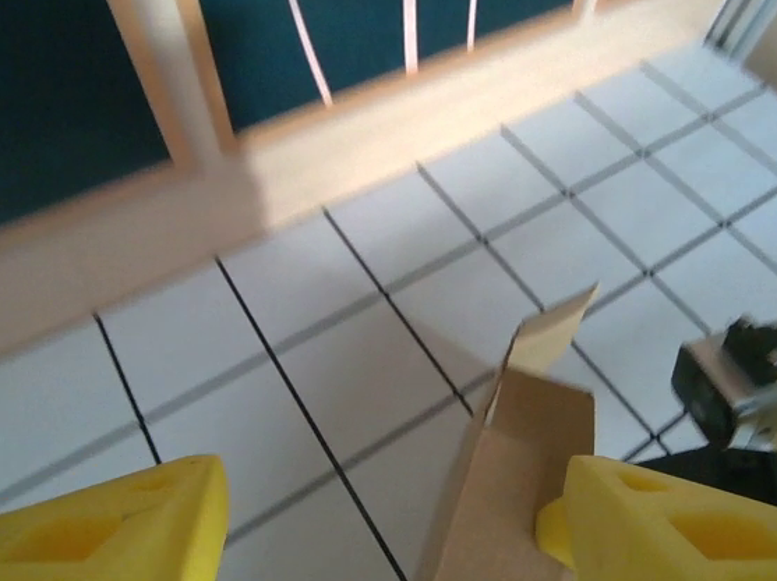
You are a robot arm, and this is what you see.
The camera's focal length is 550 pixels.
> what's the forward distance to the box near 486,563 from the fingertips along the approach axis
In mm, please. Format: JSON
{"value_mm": 67}
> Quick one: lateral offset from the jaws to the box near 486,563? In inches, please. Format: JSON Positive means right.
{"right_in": 1.4}
